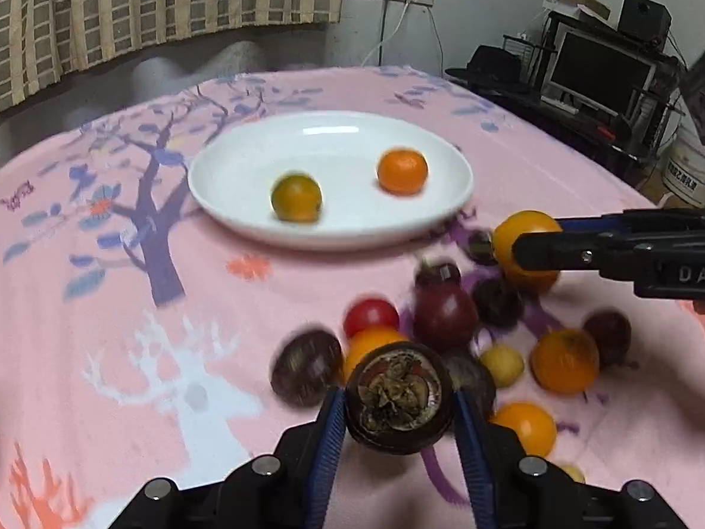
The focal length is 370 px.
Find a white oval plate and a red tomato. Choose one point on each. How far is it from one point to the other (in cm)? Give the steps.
White oval plate: at (338, 147), depth ≈ 37.3 cm
Red tomato: at (371, 311), depth ≈ 19.9 cm
Gap across the image ≈ 18.5 cm
Depth gap = 37.3 - 19.9 = 17.4 cm
Straight-line distance = √(gap across the image² + depth gap²) = √(18.5² + 17.4²) = 25.4 cm
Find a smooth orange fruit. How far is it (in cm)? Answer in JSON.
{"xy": [563, 360], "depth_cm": 19.0}
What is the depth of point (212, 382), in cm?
17.7
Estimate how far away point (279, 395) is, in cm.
17.1
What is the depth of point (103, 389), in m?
0.156
